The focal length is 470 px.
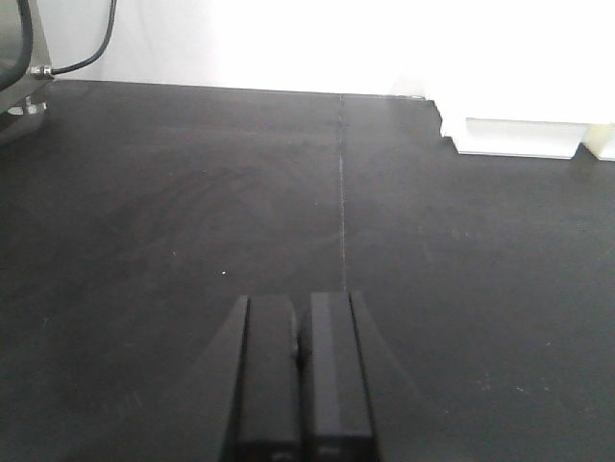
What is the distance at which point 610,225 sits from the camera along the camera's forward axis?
438 mm

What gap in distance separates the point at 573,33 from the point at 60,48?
74.7 centimetres

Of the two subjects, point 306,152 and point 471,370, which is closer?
point 471,370

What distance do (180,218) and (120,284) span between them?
0.092m

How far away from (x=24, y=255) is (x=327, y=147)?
333 mm

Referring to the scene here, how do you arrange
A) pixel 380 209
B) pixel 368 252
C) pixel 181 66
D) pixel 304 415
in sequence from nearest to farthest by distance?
pixel 304 415 → pixel 368 252 → pixel 380 209 → pixel 181 66

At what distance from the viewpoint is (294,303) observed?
1.120ft

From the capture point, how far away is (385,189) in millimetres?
483

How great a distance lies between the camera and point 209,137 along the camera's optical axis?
0.578 metres

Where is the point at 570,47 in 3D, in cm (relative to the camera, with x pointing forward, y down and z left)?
(66.4, -22.7, -38.1)

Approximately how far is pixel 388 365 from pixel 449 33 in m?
0.678

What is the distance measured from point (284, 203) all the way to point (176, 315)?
166 mm

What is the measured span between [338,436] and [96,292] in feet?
1.029

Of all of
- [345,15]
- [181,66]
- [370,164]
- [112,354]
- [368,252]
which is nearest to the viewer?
[112,354]

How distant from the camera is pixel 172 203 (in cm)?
44.8

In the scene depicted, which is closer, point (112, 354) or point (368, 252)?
point (112, 354)

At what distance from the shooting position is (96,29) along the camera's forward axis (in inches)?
27.66

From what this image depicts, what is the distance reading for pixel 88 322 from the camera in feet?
1.043

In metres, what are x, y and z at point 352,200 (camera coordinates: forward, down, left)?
(0.463, -0.009, -0.053)

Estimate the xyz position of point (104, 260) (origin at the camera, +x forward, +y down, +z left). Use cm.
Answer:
(37.4, 4.0, 15.3)

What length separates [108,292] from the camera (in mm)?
343

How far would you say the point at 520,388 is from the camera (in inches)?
11.19

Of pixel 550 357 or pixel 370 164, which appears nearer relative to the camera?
pixel 550 357
